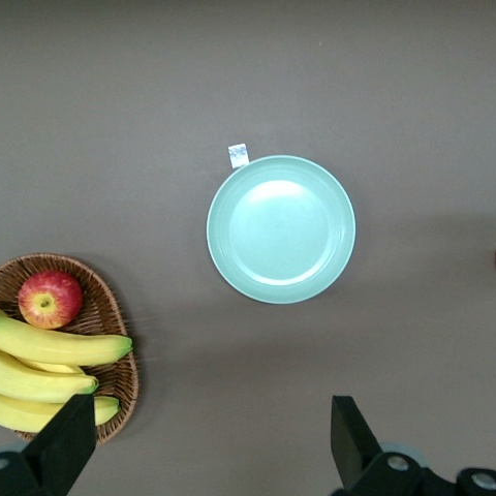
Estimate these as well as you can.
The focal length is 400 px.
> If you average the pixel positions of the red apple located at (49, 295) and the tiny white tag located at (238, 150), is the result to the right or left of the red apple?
right
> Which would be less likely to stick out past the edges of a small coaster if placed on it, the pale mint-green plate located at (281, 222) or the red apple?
the red apple
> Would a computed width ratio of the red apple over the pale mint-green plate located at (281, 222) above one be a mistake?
yes
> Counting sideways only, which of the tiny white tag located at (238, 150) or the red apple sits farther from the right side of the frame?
the red apple
